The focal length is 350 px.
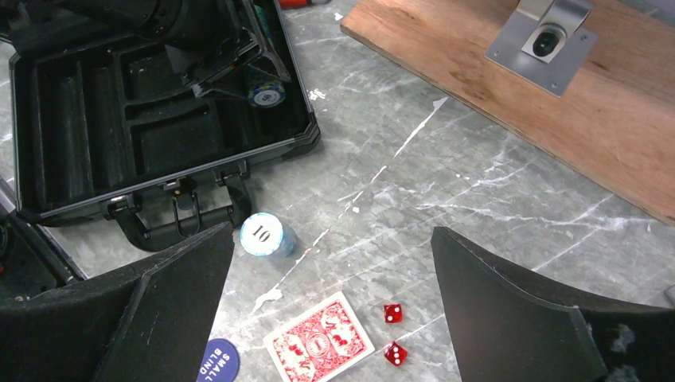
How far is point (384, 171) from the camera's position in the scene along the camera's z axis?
1.300ft

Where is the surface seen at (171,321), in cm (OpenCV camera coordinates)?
(-4.9, 3.8, 9.8)

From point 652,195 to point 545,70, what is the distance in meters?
0.176

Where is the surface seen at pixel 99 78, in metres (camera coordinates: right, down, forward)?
(-0.308, -0.140, 0.431)

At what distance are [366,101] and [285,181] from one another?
0.451 feet

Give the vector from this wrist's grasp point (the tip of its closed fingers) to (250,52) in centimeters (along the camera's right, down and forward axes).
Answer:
(-7.4, -13.6, 14.4)

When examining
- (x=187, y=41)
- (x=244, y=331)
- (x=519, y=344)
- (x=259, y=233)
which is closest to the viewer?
(x=519, y=344)

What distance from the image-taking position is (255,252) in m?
0.312

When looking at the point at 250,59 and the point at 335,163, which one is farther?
the point at 335,163

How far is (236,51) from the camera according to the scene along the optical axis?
0.288 metres

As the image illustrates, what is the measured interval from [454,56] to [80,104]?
45.1cm

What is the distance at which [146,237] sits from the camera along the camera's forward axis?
367mm

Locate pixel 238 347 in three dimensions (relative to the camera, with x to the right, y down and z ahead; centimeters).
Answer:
(-10.9, 16.3, 35.5)

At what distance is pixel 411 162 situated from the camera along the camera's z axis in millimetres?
398

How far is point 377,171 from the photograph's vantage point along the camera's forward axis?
39.7 centimetres

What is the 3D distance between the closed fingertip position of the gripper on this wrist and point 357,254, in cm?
23.1

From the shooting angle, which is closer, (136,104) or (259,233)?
(259,233)

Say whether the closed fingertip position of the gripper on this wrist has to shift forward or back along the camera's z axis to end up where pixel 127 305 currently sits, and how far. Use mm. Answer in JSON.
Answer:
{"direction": "back", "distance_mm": 71}

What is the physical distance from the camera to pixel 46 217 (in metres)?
0.351

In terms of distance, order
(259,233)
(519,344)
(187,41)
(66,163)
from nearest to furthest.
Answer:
(519,344), (187,41), (259,233), (66,163)

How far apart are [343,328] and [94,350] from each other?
29.3 cm

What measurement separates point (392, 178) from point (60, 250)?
0.389m

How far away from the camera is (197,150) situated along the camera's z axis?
0.403 metres

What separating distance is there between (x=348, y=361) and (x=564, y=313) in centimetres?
30.9

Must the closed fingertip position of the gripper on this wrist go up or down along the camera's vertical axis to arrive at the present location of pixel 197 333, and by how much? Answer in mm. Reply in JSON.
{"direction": "down", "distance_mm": 29}

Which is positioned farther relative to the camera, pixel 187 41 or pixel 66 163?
pixel 66 163

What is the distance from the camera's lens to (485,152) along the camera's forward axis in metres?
0.397
